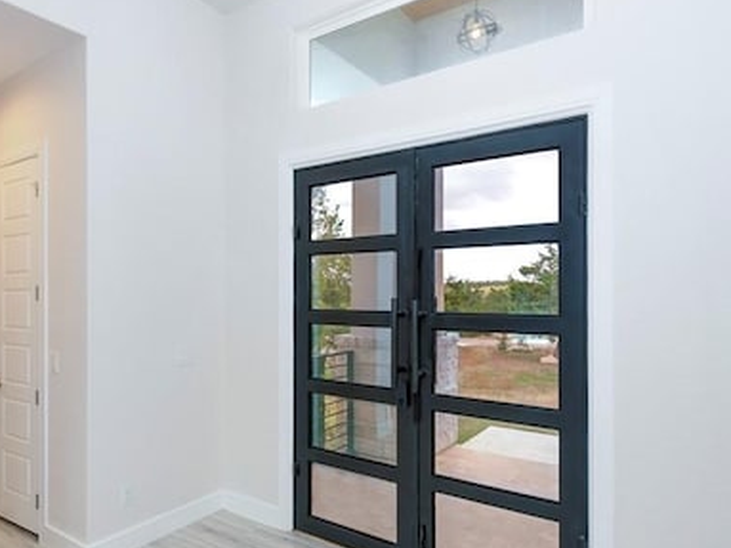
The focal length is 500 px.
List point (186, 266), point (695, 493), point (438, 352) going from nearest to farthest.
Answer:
point (695, 493), point (438, 352), point (186, 266)

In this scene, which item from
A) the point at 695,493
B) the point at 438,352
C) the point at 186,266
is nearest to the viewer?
the point at 695,493

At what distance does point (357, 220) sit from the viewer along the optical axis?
2938 mm

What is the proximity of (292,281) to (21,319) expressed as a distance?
1.76m

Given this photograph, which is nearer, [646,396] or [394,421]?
[646,396]

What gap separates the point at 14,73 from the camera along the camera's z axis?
10.2ft

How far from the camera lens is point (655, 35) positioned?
2.09 metres

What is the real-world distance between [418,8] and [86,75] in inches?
73.8

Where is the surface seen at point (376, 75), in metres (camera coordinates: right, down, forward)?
(0.06, -1.15, 2.94)

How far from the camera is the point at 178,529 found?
3.03m

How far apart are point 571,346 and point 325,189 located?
1657 millimetres

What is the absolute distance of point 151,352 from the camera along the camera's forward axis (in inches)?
117

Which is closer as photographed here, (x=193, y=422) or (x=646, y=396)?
(x=646, y=396)

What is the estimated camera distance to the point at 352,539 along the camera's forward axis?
282 centimetres

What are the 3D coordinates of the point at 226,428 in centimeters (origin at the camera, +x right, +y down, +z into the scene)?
(-99, 109, 339)

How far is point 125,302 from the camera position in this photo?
2828 mm

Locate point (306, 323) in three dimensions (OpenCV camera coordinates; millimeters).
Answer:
(-382, 318, 3101)

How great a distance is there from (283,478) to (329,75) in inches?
101

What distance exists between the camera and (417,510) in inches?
103

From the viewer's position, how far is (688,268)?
6.56 feet

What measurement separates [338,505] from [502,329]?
149 centimetres

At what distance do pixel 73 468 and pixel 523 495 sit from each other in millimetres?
2420

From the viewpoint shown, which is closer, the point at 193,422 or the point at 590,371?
the point at 590,371
